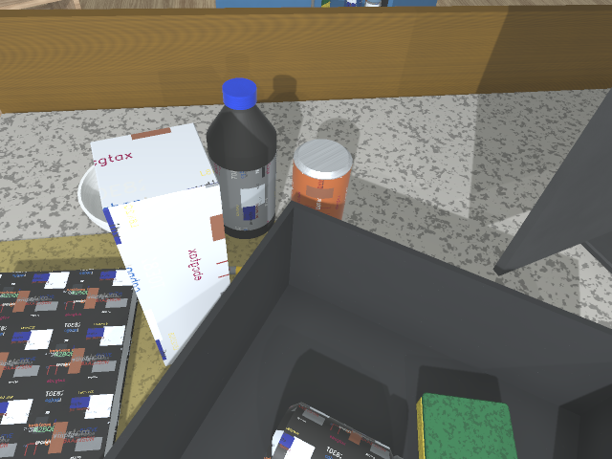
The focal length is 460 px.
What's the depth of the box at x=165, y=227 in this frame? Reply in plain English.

Approximately 28.0cm.

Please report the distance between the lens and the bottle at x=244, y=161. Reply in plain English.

Somewhere near 42.2cm.

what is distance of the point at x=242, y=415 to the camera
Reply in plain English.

Roughly 38.3cm.

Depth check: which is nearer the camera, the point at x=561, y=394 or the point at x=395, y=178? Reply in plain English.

The point at x=561, y=394, by the look of it.

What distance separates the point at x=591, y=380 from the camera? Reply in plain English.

Around 36.4cm.

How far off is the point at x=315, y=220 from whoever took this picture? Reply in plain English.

Looks like 38.2cm.

